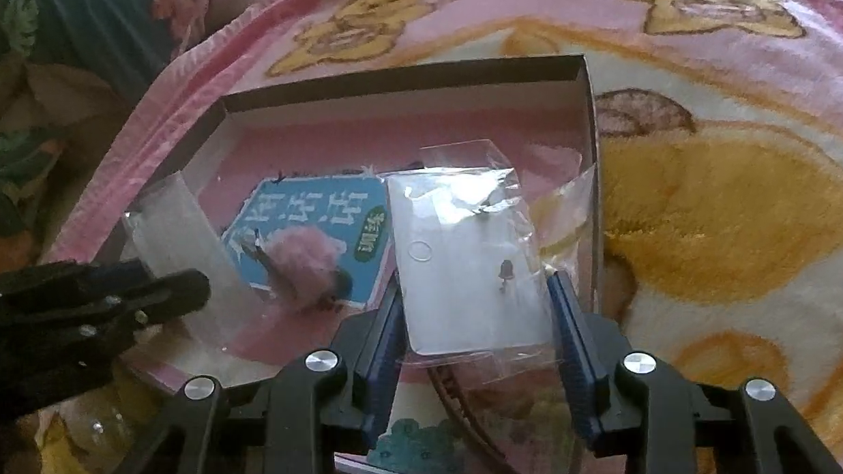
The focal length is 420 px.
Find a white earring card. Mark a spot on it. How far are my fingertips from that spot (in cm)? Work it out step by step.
Where the fingertips would meet: pixel (481, 294), depth ≈ 12.9 cm
White earring card: pixel (469, 270), depth ≈ 11.0 cm
Ahead = object depth - fingertip depth = 11.0 - 12.9 = -1.9 cm
Right of the fingertips ≈ -0.3 cm
Down from the fingertips ≈ -1.2 cm
Straight-line distance = √(ahead² + right² + down²) = √((-1.9)² + (-0.3)² + (-1.2)²) = 2.3 cm
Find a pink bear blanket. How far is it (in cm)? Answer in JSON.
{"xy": [756, 209], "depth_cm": 17.7}
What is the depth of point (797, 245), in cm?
15.6
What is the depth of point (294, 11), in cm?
52.3
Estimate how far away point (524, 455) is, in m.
0.123
